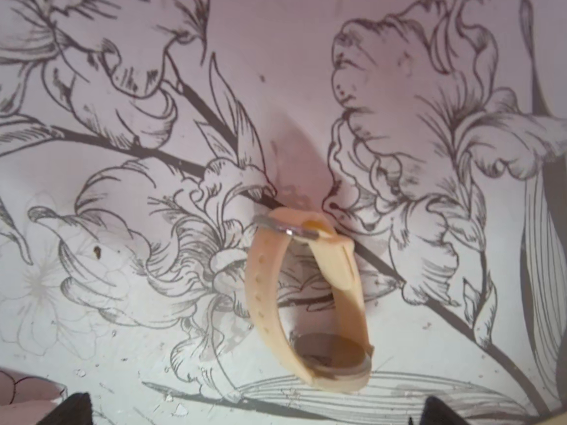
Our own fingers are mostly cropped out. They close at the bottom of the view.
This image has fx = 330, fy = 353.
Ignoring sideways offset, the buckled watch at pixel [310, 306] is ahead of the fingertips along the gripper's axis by 5.1 cm.
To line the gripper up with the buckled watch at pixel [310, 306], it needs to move 2.3 cm to the right.
